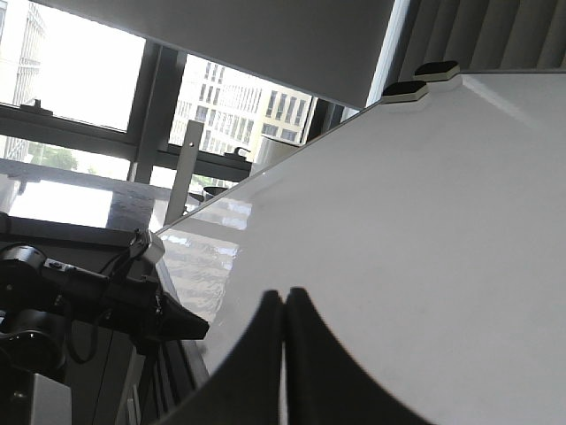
How far are the spot at pixel <233, 299> and the spot at pixel <225, 382> from each other? (in mm) Answer: Estimated: 608 mm.
Assess if the spot at pixel <225, 382> is at a larger distance from the camera than the spot at pixel <233, 299>. Reply YES or NO. Answer: NO
Which object has the greater depth, the spot at pixel <160, 336> or the spot at pixel <344, 44>? Answer: Farther: the spot at pixel <344, 44>
Compute the norm of the vector from the spot at pixel <344, 44> to the spot at pixel <414, 407>. (in mm) Answer: Estimated: 1421 mm.
Distance to the spot at pixel <299, 68> exceeds distance to the spot at pixel <462, 280> by how much? (in mm) Answer: by 1050 mm
How far apart are the spot at pixel <160, 336> and the spot at pixel <462, 280> in real space, point to point? (in mm) Answer: Around 353 mm.
Would you say the spot at pixel <414, 407> sits under 180 mm away from the camera? Reply YES or NO. Answer: NO
